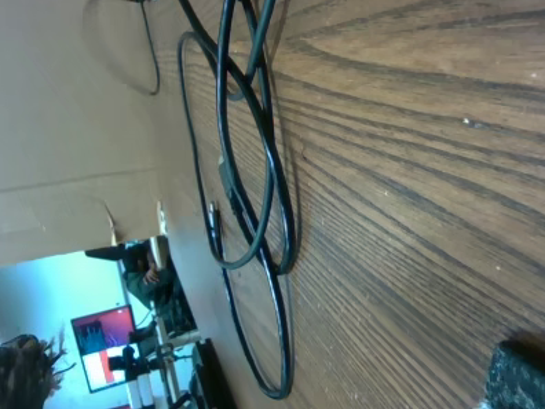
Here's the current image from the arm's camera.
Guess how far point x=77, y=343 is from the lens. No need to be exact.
365 cm from the camera.
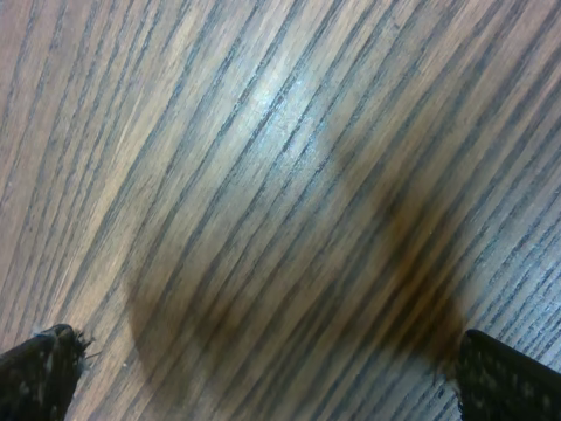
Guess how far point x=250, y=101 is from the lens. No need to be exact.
10 cm from the camera.
